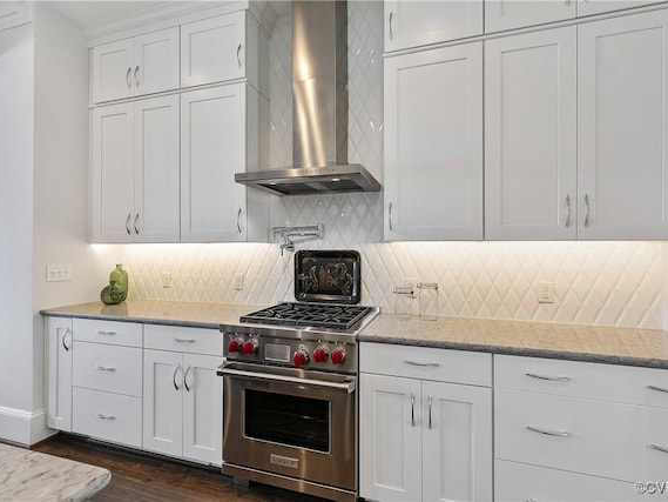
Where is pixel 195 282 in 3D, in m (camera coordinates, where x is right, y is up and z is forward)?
(-1.09, -0.25, 2.99)

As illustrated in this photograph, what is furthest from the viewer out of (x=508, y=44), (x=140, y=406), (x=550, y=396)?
(x=140, y=406)

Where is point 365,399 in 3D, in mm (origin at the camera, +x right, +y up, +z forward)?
(157, -734, 1890)

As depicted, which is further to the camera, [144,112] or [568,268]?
[144,112]

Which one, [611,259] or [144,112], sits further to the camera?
[144,112]

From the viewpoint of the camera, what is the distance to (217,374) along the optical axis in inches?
82.1

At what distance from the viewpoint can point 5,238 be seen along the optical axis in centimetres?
264

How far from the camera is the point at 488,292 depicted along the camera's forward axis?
2280mm

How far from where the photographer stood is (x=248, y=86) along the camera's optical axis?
8.22 ft

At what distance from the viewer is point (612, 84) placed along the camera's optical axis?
5.85 ft

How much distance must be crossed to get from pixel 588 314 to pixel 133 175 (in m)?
3.09

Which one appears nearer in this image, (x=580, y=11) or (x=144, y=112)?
(x=580, y=11)

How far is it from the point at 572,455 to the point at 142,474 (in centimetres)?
230

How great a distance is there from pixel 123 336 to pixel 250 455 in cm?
109

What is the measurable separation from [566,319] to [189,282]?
2595 millimetres

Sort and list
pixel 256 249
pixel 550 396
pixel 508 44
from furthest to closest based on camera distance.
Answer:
pixel 256 249 → pixel 508 44 → pixel 550 396

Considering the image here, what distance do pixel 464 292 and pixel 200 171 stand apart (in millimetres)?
1905

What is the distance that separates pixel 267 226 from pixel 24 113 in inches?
71.8

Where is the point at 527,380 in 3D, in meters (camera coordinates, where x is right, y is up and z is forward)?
(0.83, -0.56, 1.64)

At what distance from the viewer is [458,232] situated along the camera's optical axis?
2.03 meters

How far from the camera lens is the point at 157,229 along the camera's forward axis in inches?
107

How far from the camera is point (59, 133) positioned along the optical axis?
274cm

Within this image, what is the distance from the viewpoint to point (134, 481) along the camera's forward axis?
86.9 inches
